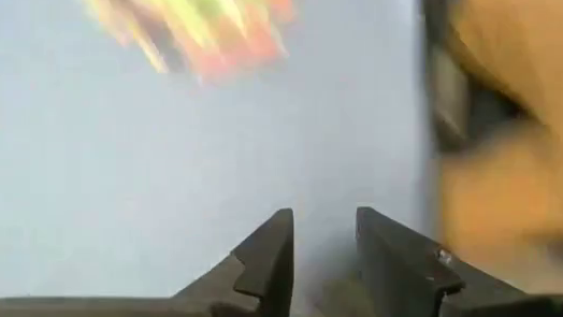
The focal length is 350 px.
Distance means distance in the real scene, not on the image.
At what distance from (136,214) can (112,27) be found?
0.617ft

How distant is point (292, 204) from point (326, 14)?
0.21 m

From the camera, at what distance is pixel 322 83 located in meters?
0.37

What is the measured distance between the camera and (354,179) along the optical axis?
13.91 inches

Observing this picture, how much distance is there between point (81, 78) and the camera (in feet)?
1.10

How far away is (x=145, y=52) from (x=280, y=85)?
0.14 m

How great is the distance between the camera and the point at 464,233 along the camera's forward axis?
0.36 m

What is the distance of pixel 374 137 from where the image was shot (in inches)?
14.42

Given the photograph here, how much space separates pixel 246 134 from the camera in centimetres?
34.7

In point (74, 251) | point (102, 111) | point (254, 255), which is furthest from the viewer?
point (102, 111)

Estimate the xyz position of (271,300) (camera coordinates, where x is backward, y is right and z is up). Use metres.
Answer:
(-0.062, -0.002, -0.026)

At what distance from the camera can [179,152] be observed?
0.33 meters

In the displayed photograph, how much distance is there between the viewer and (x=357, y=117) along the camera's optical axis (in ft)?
1.21

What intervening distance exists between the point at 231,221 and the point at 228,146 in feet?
0.24

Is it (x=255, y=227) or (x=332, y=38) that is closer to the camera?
(x=255, y=227)

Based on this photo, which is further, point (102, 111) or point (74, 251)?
point (102, 111)

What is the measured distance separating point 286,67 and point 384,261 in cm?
31.6

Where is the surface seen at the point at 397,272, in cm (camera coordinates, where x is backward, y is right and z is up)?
(-6.9, 2.3, -2.3)

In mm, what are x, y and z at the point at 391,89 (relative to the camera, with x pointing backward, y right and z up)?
(-381, 121, 75)

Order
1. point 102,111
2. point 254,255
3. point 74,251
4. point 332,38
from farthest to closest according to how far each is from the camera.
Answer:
1. point 332,38
2. point 102,111
3. point 74,251
4. point 254,255

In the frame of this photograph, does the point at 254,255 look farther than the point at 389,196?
No

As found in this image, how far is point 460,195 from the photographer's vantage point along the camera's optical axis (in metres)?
0.37

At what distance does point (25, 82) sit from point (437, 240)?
1.410 feet
